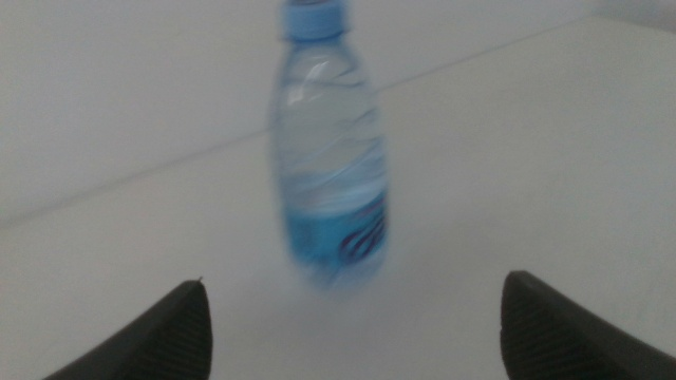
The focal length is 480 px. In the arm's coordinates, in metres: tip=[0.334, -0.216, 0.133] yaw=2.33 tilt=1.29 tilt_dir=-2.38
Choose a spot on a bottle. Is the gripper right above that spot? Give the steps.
Bottle: pixel (330, 236)
Where the gripper would land: below the image
Offset right in the image ≈ -0.012 m
Offset up in the image ≈ 0.128 m
Image right, in the arm's axes = (cos(yaw), sin(yaw)) = (cos(2.33), sin(2.33)) = (-0.688, 0.725)
Image up, in the arm's axes = (-sin(yaw), cos(yaw)) = (-0.725, -0.688)
Move = offset right × image right + offset up × image up = -0.012 × (-0.688, 0.725) + 0.128 × (-0.725, -0.688) = (-0.085, -0.097) m
New position = tip + move = (0.334, -0.216) + (-0.085, -0.097) = (0.249, -0.313) m
Length of the move = √((-0.085)² + (-0.097)²) = 0.129 m
Lined up (within 0.02 m)? 0.129 ≥ 0.02, so no
